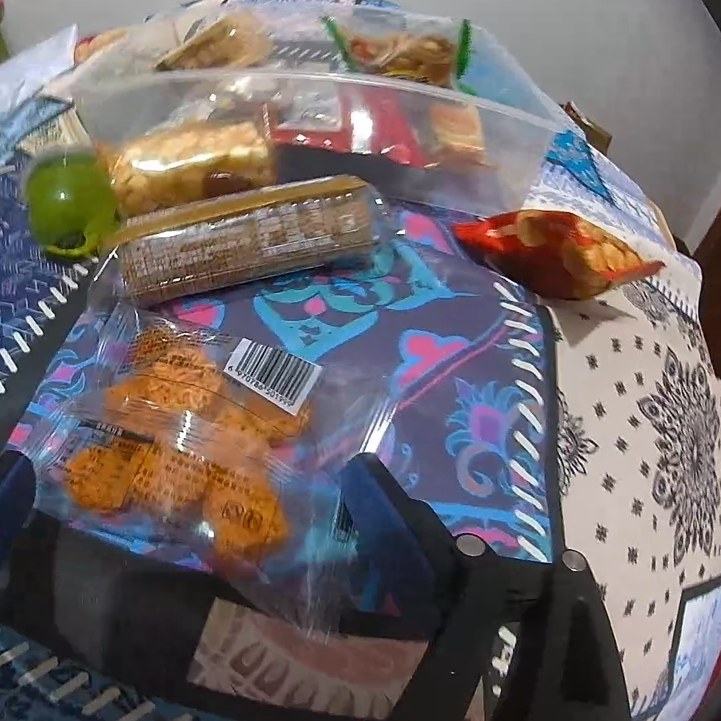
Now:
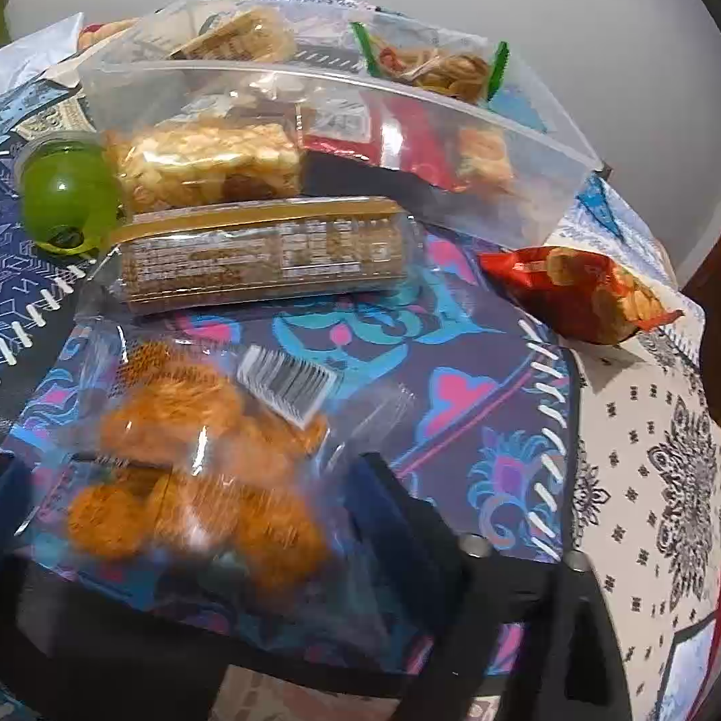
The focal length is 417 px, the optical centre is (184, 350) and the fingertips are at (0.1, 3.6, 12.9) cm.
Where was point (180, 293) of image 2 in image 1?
[175, 283]
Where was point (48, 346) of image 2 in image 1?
[56, 333]
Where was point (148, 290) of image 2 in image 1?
[147, 284]
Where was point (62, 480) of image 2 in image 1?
[68, 443]
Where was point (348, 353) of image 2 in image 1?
[322, 321]
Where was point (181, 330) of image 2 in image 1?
[176, 316]
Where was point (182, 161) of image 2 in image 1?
[164, 164]
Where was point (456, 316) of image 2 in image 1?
[430, 283]
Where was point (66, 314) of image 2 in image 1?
[76, 309]
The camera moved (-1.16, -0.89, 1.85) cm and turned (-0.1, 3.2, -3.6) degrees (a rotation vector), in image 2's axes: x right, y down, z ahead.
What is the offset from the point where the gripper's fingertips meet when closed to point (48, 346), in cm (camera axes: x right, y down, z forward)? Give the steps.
In image 1: (56, 333)
Lens distortion: small
Corrected for the turn = (56, 333) rotated by (0.1, -3.2, 3.6) degrees = (31, 323)
Parallax in y = 323 - 346 = -23 px
Pixels from centre = 323 - 350 = -27 px
Depth = (focal length × move down - pixels from centre × move ahead) / parallax = (417 × (-0.89) - (-27) × 1.85) / (-23) = (-371.13 - (-49.95)) / (-23) = -321.18 / (-23) = 14.0 cm
Right of the camera ≈ -4.8 cm
Down from the camera ≈ -0.1 cm
From the fingertips = (right, down, depth) - fingertips = (-4.8, -0.1, 14.0) - (0.1, 3.6, 12.9) = (-4.9, -3.7, 1.1) cm
Between the fingers? no
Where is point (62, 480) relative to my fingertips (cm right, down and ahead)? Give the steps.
In image 1: (68, 443)
Lens distortion: too large to triangulate
Depth ≈ 11.0 cm
Right of the camera ≈ -3.4 cm
Down from the camera ≈ 3.7 cm
From the fingertips = (right, down, depth) - fingertips = (-3.4, 3.7, 11.0) - (0.1, 3.6, 12.9) = (-3.5, 0.1, -1.9) cm
Between the fingers? maybe
